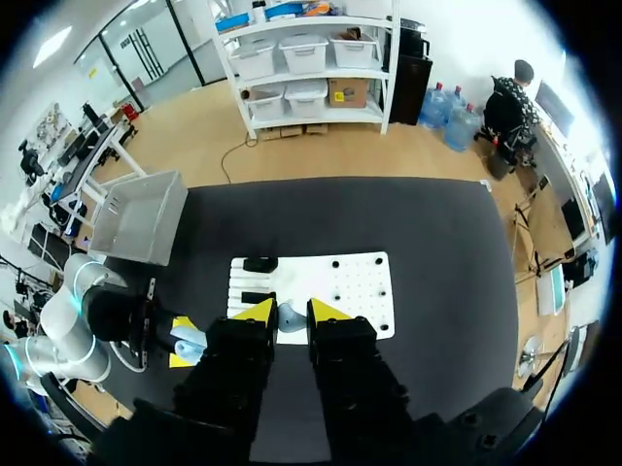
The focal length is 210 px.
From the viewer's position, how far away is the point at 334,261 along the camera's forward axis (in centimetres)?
35.3

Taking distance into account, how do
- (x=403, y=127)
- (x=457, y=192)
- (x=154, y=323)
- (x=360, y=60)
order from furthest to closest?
1. (x=403, y=127)
2. (x=360, y=60)
3. (x=457, y=192)
4. (x=154, y=323)

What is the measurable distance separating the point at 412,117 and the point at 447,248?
1733 mm

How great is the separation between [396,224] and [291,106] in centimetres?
138.3

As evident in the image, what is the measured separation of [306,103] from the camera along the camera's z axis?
4.406ft

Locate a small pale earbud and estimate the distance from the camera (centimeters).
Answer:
[290, 316], 10.8 centimeters

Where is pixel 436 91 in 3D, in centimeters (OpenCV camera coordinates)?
(121.5, -119.3, 120.6)

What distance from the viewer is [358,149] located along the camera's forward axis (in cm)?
149.4

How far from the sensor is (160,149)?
1973 mm

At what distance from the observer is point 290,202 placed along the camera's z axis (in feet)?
1.437

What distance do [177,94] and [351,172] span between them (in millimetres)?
3602

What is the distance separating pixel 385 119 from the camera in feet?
4.702

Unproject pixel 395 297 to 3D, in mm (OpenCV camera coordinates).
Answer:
(171, 126, 322)

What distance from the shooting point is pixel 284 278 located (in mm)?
360

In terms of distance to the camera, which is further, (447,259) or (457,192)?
(457,192)

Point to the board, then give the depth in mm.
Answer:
(360,292), 331 mm

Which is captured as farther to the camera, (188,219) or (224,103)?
(224,103)

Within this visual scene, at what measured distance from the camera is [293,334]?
314 millimetres

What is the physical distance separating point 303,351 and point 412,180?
433 mm
